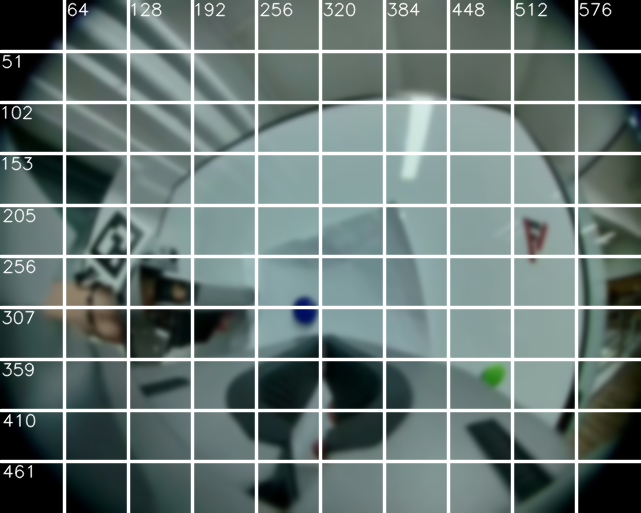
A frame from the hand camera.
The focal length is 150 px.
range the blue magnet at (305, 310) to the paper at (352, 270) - 0.067 meters
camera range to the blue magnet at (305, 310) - 0.161 meters
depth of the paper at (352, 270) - 0.162 meters
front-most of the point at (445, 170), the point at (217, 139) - the point at (445, 170)
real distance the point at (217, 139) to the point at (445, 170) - 0.959 meters
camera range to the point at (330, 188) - 0.196 meters
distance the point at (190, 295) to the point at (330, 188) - 0.203 meters
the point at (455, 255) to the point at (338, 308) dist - 0.138 meters
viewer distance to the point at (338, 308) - 0.157 meters
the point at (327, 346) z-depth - 0.100 meters
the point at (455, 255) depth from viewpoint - 0.129 meters
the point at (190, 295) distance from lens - 0.113 meters
